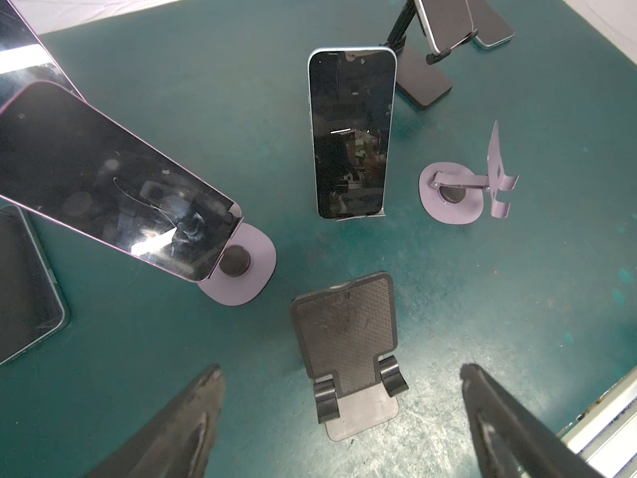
### Along the approach axis only, how far from the fingertips to the phone at x=352, y=75?
18.0 centimeters.

### Relative to my gripper, is the black stand at x=424, y=83 on the left or the right?
Right.

### How far left/right must the TCP travel to sit in line with the phone at x=352, y=75?
1.2 centimeters to the right.

### Say whether I should move up or down, in my camera's view, to point at the black stand at x=424, y=83.
Up.

### How far is the black stand at x=424, y=83 from me, looking through this camera?
39.6 centimeters.

